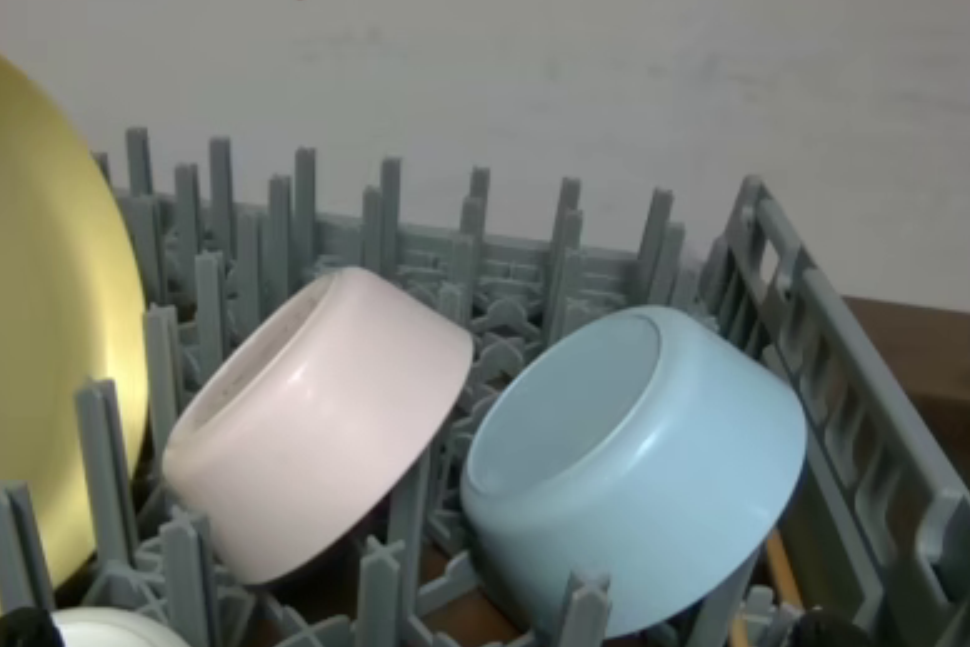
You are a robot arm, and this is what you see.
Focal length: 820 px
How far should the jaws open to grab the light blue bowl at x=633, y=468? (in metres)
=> 0.105 m
